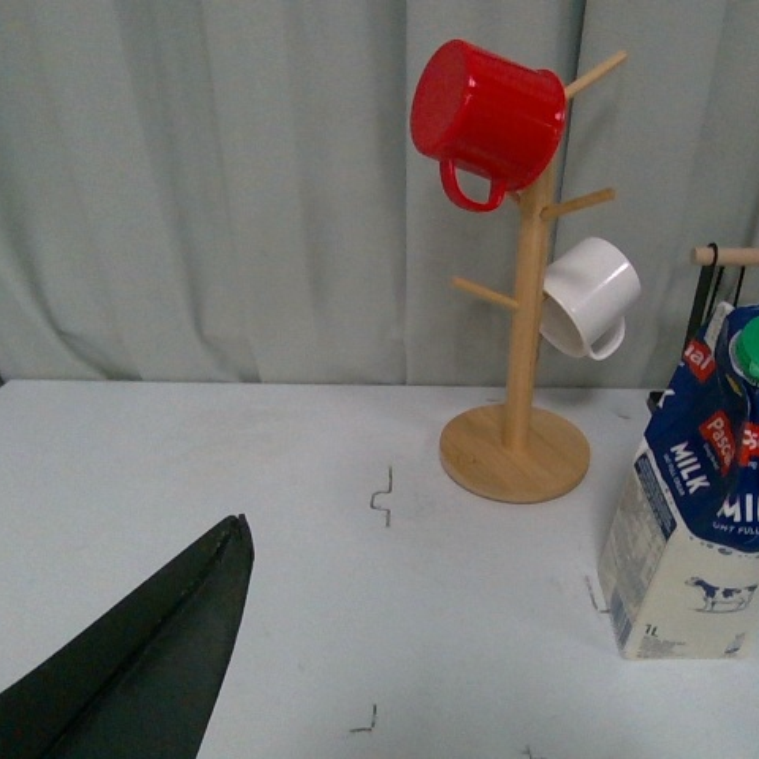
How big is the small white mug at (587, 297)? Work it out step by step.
True size ≈ 8.8 cm
Edge pixels: (567, 353), (608, 242)
Apparent size = √((608 − 567)² + (353 − 242)²) = 118 px
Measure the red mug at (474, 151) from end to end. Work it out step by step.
True size ≈ 8.1 cm
Edge pixels: (456, 204), (507, 61)
Apparent size = √((507 − 456)² + (204 − 61)²) = 152 px
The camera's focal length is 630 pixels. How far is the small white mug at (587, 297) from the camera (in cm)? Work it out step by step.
Depth = focal length × true size ÷ apparent size = 630 × 8.8 ÷ 118 = 47.0 cm
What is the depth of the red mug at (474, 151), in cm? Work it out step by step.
Depth = focal length × true size ÷ apparent size = 630 × 8.1 ÷ 152 = 33.6 cm
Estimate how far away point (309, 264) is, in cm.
53.0
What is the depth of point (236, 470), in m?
0.515
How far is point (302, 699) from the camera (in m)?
0.343
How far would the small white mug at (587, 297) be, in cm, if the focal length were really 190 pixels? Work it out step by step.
Depth = focal length × true size ÷ apparent size = 190 × 8.8 ÷ 118 = 14.2 cm
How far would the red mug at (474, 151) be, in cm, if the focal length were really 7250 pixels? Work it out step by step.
Depth = focal length × true size ÷ apparent size = 7250 × 8.1 ÷ 152 = 386.3 cm
